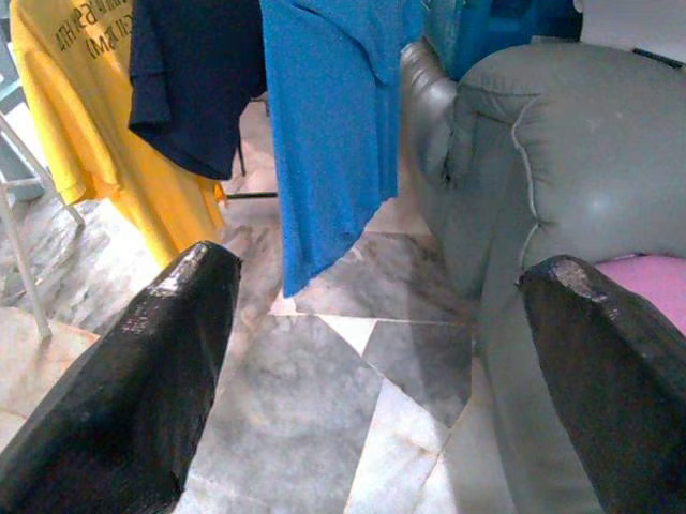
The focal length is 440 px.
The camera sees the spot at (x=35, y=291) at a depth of 96.0 cm.
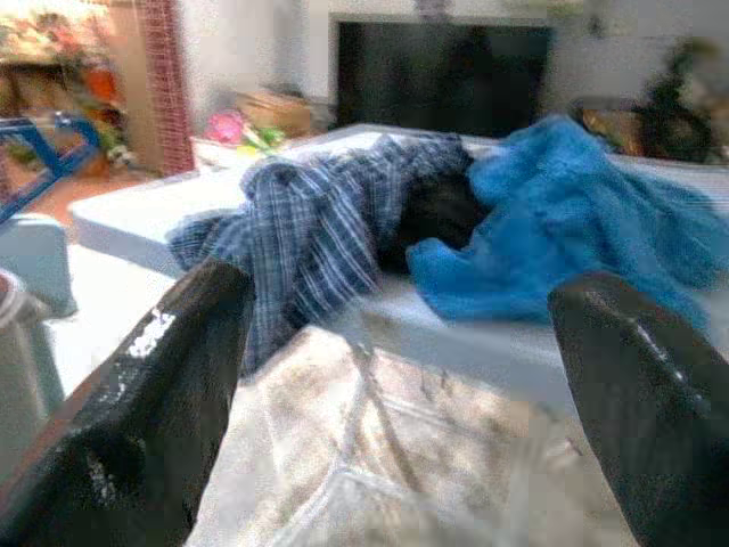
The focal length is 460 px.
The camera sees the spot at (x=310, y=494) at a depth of 100.4 cm.
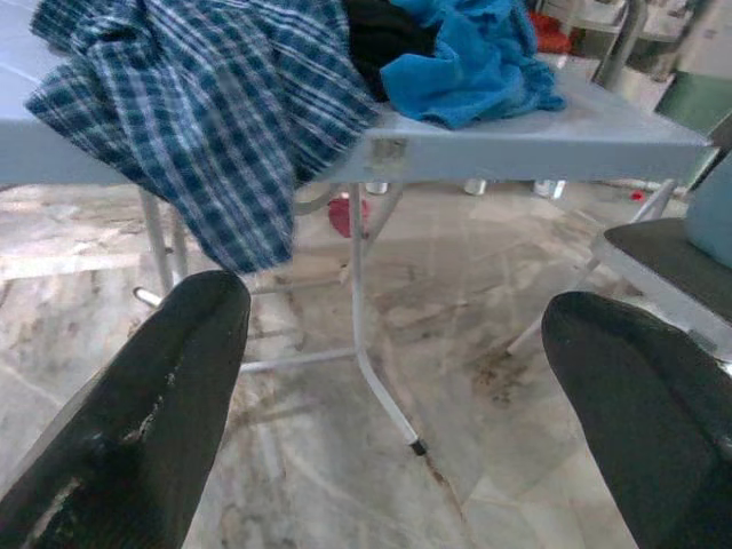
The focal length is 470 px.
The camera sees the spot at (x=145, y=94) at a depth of 27.2 cm.
